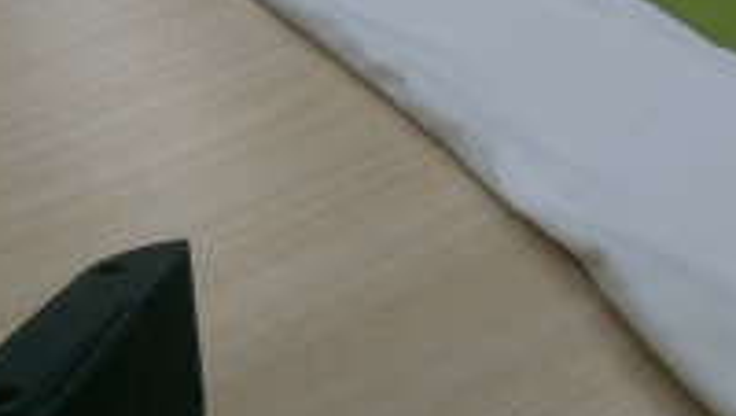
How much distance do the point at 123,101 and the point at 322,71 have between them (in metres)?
0.05

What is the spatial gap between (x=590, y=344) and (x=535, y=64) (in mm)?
85

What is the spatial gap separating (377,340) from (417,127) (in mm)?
65

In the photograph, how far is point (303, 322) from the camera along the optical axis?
15.9 cm

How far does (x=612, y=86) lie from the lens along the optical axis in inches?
7.60

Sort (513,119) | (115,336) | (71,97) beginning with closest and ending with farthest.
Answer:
(115,336), (513,119), (71,97)

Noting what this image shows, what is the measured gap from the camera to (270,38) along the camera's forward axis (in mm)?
236

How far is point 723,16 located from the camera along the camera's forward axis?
20.8 cm

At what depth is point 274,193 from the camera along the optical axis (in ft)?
0.61

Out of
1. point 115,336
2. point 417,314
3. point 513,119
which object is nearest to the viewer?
point 115,336

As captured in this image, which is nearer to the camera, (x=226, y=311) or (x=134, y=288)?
(x=134, y=288)

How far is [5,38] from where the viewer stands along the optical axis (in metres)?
0.26

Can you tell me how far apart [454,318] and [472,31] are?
0.314ft

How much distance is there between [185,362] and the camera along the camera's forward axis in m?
0.10

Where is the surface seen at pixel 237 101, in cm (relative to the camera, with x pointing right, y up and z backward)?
(-3.4, 2.8, -21.6)

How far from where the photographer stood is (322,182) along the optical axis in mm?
188

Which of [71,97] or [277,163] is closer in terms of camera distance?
[277,163]

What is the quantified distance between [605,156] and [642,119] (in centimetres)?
1.6

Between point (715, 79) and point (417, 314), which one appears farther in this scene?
point (715, 79)

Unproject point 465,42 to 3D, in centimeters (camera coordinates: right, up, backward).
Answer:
(2.7, 4.5, -21.5)

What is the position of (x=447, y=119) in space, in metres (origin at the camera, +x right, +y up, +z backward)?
(0.019, 0.021, -0.191)

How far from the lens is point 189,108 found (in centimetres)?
21.6

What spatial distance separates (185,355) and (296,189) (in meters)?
0.09
